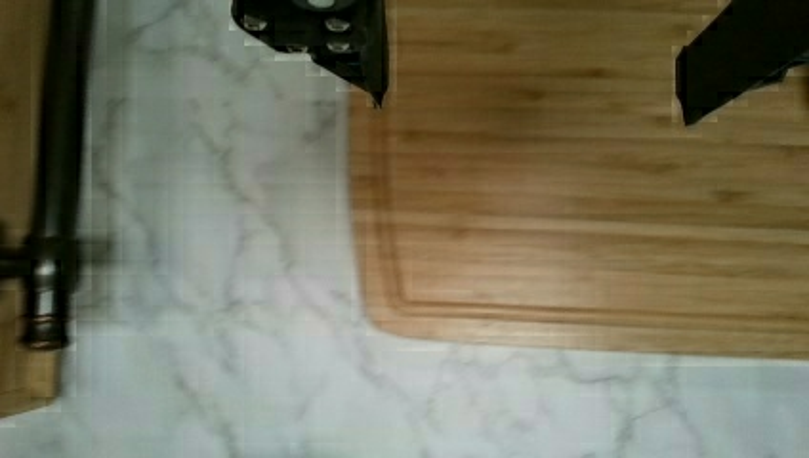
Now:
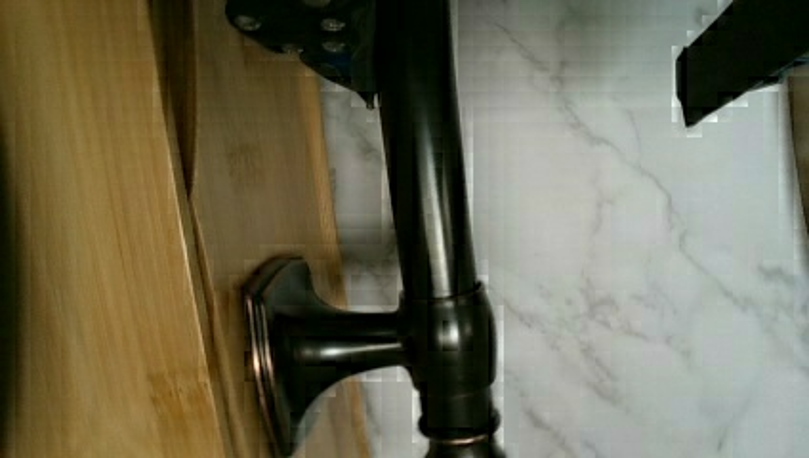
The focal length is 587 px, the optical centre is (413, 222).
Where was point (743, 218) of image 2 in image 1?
[325, 257]
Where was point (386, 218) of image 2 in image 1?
[110, 229]
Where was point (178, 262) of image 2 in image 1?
out of view
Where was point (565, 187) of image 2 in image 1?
[224, 224]
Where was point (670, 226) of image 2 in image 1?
[283, 257]
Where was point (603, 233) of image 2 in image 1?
[243, 257]
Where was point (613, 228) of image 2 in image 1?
[249, 254]
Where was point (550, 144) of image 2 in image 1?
[218, 196]
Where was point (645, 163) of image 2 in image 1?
[272, 215]
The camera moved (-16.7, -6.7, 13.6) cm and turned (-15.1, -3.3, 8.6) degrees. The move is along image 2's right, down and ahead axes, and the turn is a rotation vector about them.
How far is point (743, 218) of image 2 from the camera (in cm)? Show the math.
In image 1: (325, 257)
Lens distortion: small
Without the rotation = (325, 257) rotated by (15.1, 3.3, -8.6) degrees = (353, 112)
Parallax in x = 353 - 743 = -390 px
Pixels from centre = 353 - 413 = -60 px
Depth = (focal length × move right - pixels from centre × move ahead) / parallax = (587 × (-16.7) - (-60) × 13.6) / (-390) = (-9802.9 - (-816)) / (-390) = -8986.9 / (-390) = 23.0 cm
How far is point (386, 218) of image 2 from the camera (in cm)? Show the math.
In image 1: (110, 229)
Lens distortion: small
Without the rotation = (110, 229) rotated by (15.1, 3.3, -8.6) degrees = (138, 117)
Parallax in x = 138 - 386 = -248 px
Pixels from centre = 138 - 413 = -275 px
Depth = (focal length × move right - pixels from centre × move ahead) / parallax = (587 × (-16.7) - (-275) × 13.6) / (-248) = (-9802.9 - (-3740)) / (-248) = -6062.9 / (-248) = 24.4 cm
